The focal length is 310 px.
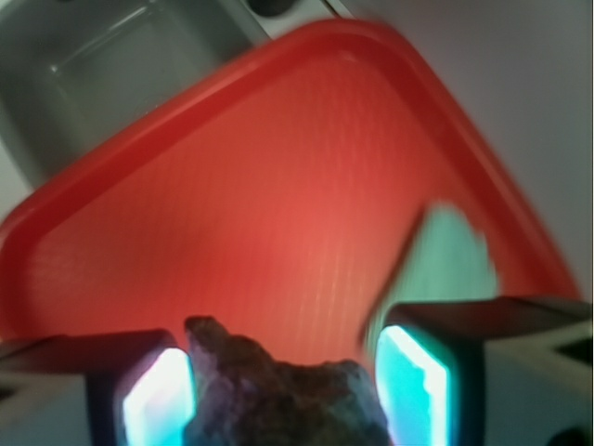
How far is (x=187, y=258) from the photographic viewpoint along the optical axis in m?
0.166

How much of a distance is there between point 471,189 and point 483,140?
0.028 m

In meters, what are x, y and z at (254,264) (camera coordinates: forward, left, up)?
(0.168, 0.015, -0.020)

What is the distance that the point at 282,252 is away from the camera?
0.169 meters

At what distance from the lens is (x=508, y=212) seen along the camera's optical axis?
0.547 feet

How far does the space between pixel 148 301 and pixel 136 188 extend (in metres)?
0.062

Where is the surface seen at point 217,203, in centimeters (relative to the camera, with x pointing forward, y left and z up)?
(16.8, 3.5, 1.4)

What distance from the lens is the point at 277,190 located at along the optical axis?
170mm

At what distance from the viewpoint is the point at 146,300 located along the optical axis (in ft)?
0.536

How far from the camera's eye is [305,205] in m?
0.171

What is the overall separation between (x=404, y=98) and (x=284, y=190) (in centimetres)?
8.8

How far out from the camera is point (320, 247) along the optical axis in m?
0.170

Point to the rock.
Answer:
(283, 395)

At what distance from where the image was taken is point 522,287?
17.0cm

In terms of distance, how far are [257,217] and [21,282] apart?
0.136m
